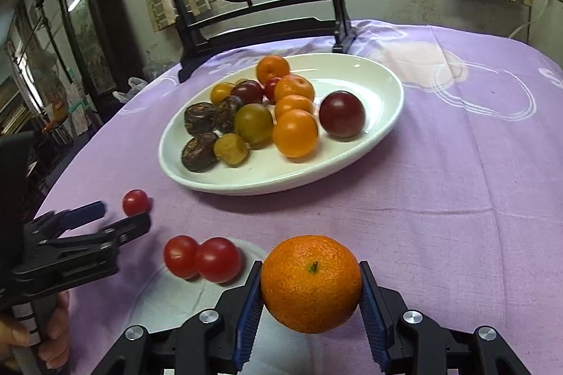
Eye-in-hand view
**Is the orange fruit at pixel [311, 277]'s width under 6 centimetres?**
Yes

